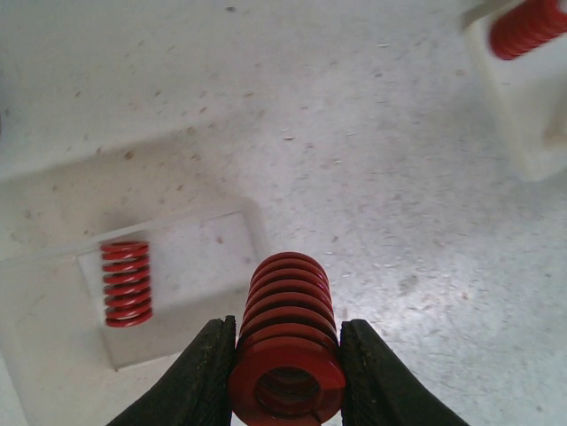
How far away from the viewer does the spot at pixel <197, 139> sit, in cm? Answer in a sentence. The distance between the lens and the spot at pixel <197, 139> is 23.7 centimeters.
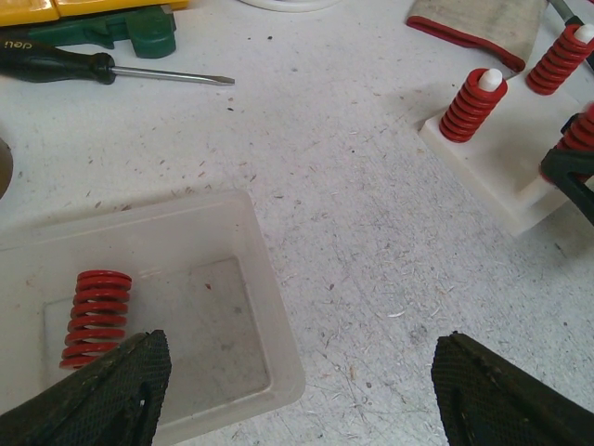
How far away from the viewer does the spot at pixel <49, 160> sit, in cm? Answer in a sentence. The distance between the lens and the spot at pixel <49, 160> is 26.6 centimeters.
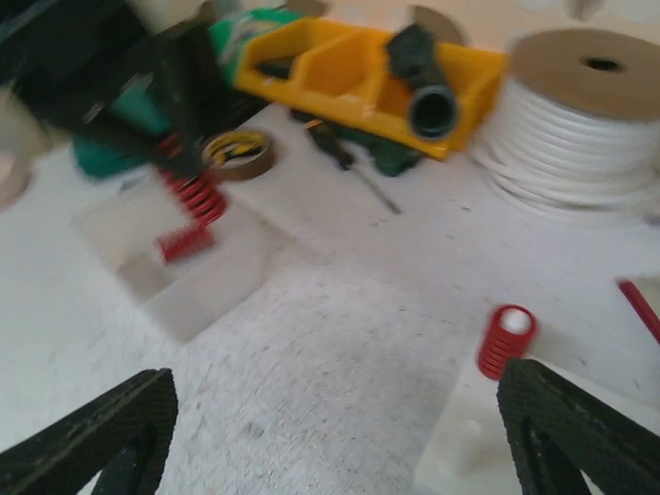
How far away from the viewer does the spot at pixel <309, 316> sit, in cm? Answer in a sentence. The distance between the lens and the spot at pixel <309, 316> is 34.6 centimeters.
